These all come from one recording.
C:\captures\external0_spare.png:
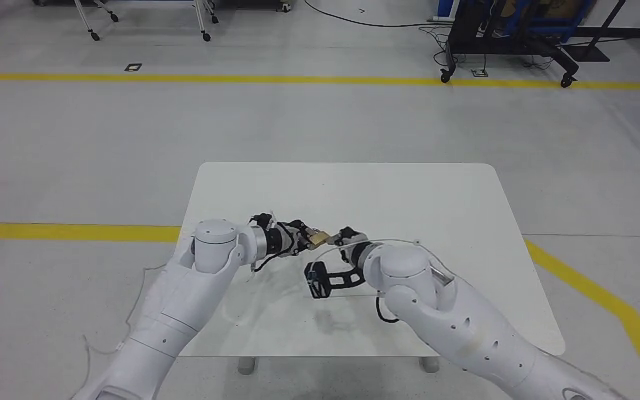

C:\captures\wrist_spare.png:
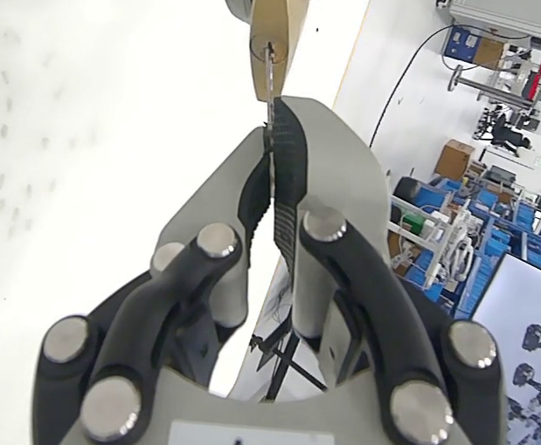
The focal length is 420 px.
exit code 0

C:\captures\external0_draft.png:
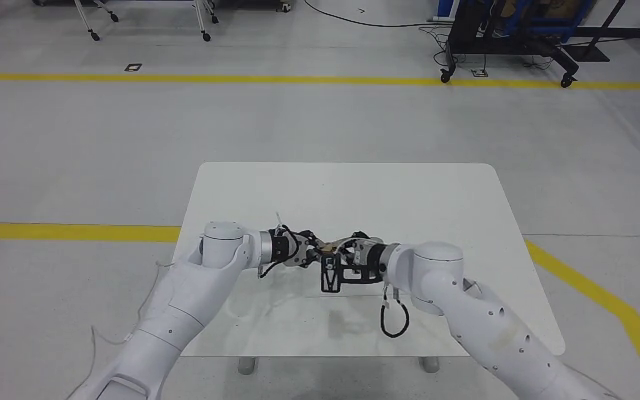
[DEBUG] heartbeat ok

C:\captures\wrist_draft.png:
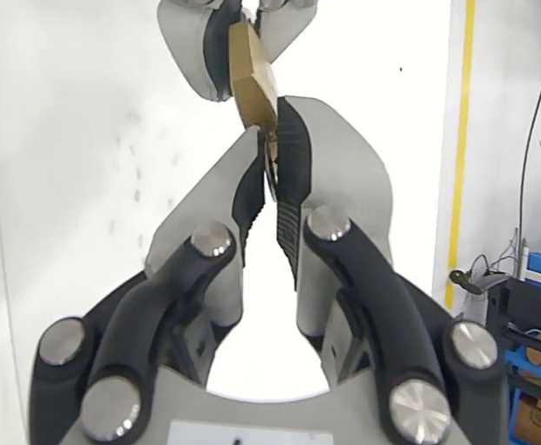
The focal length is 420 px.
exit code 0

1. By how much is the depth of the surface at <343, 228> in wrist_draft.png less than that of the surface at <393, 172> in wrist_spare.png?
4.03 m.
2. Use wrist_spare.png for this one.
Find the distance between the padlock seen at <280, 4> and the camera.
Approx. 0.13 m.
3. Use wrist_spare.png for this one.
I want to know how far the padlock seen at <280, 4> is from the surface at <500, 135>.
Approx. 7.65 m.
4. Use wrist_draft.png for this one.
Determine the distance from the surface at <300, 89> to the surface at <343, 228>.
Approx. 0.27 m.
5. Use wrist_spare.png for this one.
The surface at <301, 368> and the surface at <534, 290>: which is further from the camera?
The surface at <301, 368>.
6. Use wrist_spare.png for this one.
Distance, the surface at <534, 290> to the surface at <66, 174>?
Approx. 2.37 m.
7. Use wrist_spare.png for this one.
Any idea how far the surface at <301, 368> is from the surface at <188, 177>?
Approx. 3.15 m.
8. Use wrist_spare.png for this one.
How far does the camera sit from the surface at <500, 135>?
Approx. 6.65 m.
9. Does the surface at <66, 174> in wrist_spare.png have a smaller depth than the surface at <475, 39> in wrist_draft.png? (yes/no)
Yes.
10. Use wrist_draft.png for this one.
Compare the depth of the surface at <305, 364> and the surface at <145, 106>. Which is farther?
The surface at <305, 364>.
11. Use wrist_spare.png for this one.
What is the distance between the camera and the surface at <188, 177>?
Approx. 0.35 m.
